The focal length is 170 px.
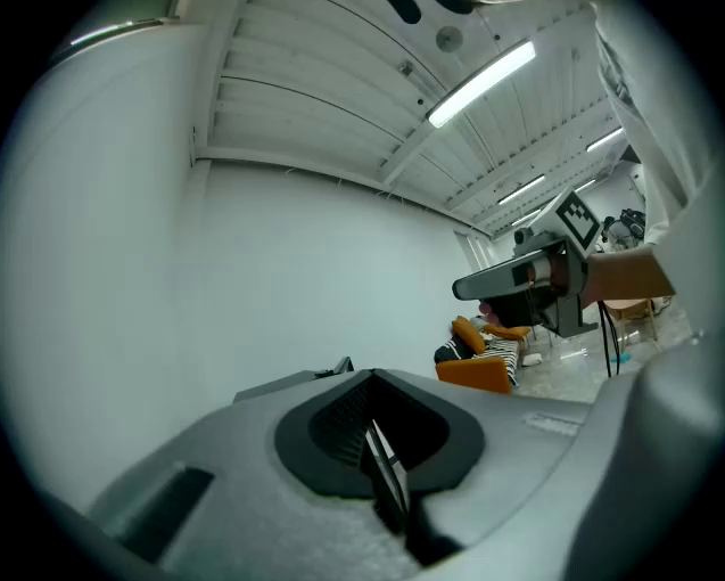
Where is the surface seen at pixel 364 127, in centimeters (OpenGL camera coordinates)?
(1.5, 153.7, -124.1)

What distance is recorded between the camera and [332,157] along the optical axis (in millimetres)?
1502

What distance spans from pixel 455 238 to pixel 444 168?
142.1 cm

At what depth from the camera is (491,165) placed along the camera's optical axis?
6.574 feet

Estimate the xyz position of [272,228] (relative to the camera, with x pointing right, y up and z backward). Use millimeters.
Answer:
(-661, 453, -1136)

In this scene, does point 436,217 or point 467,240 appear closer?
point 436,217

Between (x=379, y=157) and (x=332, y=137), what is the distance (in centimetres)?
61.6

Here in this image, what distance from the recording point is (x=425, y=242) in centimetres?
225.6

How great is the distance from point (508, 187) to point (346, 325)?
4260mm

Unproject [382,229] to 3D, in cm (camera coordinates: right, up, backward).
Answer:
(22.6, 67.5, -182.4)

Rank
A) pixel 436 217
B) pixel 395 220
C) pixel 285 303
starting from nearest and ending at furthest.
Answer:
pixel 285 303, pixel 395 220, pixel 436 217

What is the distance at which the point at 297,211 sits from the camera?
4.264ft

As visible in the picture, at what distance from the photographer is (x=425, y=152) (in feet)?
5.450

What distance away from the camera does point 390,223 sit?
76.61 inches

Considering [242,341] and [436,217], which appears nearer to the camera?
[242,341]

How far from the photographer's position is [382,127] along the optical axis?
1273mm

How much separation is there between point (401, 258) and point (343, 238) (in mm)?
705

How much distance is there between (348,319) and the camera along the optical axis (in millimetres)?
1251

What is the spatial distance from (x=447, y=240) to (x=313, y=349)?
2759 mm

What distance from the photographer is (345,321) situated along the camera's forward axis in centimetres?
123.4

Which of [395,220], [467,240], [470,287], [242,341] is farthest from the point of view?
[467,240]

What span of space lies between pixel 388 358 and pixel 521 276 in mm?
1335

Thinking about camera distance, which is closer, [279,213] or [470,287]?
[470,287]
